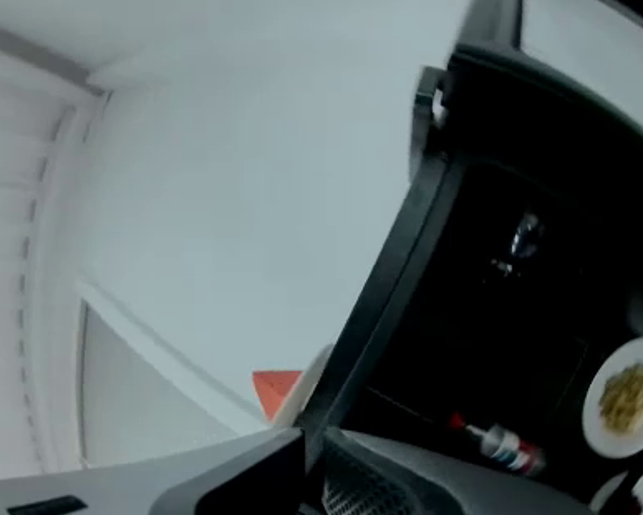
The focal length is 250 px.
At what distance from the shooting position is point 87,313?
1.06 meters

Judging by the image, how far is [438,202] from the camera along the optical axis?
6.59 inches

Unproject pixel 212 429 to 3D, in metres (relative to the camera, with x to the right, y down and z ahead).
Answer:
(-0.395, 0.605, 0.717)

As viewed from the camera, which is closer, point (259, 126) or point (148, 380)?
point (259, 126)

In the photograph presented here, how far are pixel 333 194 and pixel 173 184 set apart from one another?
0.55m

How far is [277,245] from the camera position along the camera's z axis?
61.0cm

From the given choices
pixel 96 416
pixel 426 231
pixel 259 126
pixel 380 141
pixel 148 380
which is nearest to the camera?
pixel 426 231

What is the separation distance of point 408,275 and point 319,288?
0.41 metres

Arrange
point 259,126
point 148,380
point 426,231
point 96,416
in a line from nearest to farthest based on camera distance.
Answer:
point 426,231
point 259,126
point 148,380
point 96,416

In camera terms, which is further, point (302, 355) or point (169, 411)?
point (169, 411)

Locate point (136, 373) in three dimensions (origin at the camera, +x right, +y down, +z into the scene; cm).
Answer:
(-81.7, 47.7, 86.4)

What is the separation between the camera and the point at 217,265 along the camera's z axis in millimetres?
663

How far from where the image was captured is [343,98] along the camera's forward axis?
0.60 m

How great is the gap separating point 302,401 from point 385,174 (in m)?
0.50

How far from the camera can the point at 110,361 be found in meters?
0.95

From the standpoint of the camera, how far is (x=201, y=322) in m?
0.67

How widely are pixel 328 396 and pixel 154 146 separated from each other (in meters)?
1.05

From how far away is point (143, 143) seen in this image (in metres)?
0.86

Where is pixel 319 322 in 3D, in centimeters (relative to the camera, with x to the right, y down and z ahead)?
(-0.5, 14.7, 55.6)

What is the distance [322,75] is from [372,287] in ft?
2.25

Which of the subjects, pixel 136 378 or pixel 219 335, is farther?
pixel 136 378

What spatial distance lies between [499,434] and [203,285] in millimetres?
789

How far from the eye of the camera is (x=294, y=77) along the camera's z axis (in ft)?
2.14
